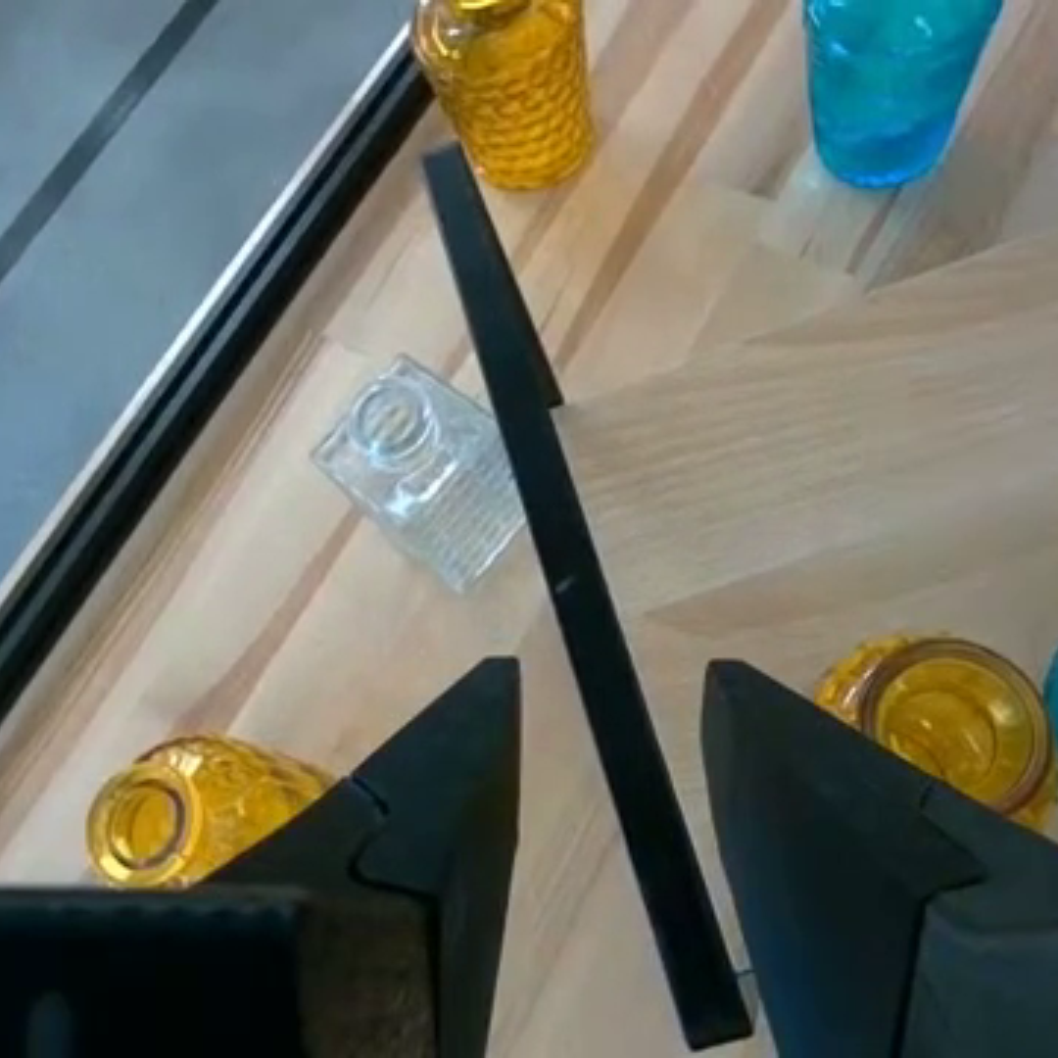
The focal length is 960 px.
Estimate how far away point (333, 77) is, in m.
1.71
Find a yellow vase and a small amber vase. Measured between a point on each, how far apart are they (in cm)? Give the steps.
Yellow vase: pixel (927, 692), depth ≈ 18.6 cm
Small amber vase: pixel (495, 45), depth ≈ 37.5 cm
Offset across the image ≈ 24.3 cm
Depth offset = 37.5 - 18.6 = 18.9 cm
Straight-line distance = sqrt(offset across the image^2 + depth offset^2) = sqrt(24.3^2 + 18.9^2) = 30.8 cm
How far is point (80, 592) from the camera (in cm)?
41.4
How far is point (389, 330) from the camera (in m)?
0.43
